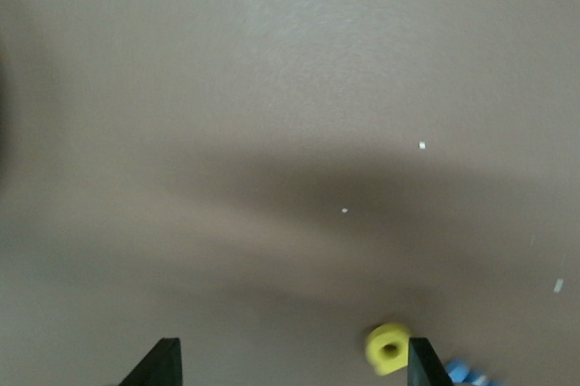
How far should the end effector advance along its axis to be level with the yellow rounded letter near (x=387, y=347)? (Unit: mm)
52 mm
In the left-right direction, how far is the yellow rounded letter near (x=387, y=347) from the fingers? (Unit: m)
0.049 m to the right
